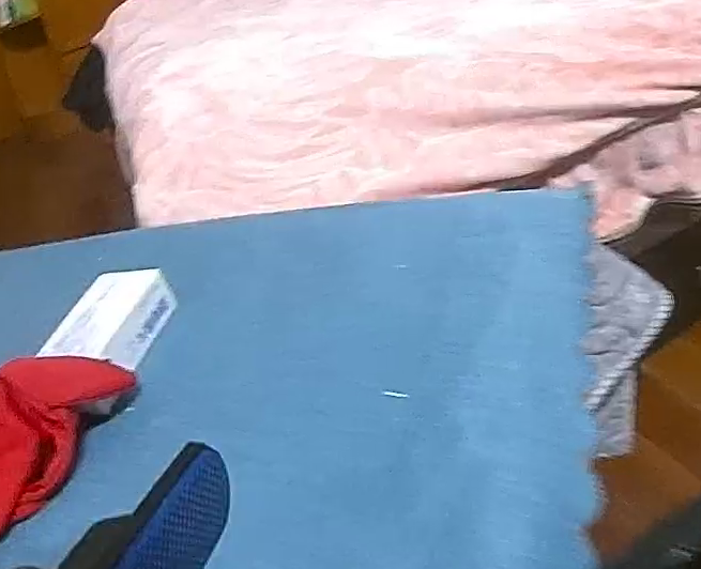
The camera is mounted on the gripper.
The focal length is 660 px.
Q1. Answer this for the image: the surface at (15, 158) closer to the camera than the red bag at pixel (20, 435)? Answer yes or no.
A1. no

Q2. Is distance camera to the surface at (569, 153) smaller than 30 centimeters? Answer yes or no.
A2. no

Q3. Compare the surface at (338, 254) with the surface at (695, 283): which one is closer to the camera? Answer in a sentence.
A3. That's the surface at (338, 254).

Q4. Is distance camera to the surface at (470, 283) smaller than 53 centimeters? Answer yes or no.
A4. yes

